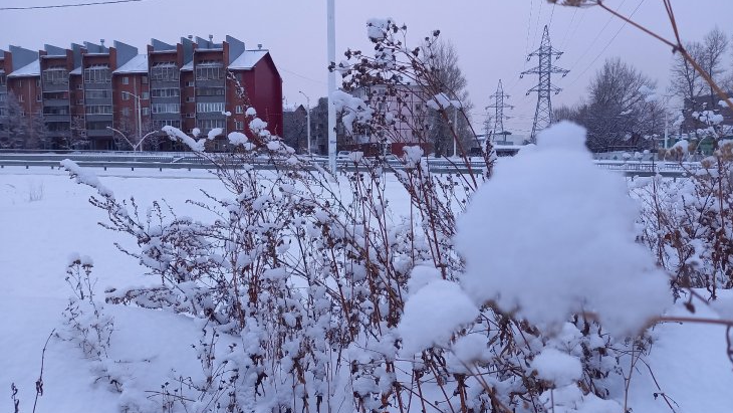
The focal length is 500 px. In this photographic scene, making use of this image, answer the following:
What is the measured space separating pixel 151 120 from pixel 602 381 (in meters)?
48.4

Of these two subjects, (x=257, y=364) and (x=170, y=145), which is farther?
(x=170, y=145)

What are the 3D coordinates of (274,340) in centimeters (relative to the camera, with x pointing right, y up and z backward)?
(-54, -79, -294)

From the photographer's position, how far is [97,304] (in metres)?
3.54

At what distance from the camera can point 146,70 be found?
46.3 m

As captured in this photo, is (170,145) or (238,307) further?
(170,145)

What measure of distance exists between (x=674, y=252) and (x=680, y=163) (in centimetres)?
109

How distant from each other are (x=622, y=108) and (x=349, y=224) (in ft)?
61.9

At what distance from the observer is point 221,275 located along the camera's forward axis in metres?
3.63

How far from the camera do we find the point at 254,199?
298 cm

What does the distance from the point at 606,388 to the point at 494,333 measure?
2.09 feet

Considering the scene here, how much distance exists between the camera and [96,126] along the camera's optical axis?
48.8 meters

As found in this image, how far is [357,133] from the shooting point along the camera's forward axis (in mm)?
2716

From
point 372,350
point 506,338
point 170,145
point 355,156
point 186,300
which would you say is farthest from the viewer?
point 170,145

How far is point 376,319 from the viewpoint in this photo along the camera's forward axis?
7.78 feet

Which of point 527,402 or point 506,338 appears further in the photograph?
point 506,338

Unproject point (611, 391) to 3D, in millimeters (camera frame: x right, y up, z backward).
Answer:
(1164, -880, -2359)

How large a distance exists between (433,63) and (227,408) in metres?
2.09

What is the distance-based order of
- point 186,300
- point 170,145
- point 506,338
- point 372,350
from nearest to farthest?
point 372,350 → point 506,338 → point 186,300 → point 170,145

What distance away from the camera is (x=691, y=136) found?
4829 millimetres

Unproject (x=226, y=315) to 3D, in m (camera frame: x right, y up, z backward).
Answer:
(-1.06, -0.82, -3.76)

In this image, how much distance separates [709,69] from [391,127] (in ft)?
18.5

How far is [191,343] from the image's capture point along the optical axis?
135 inches
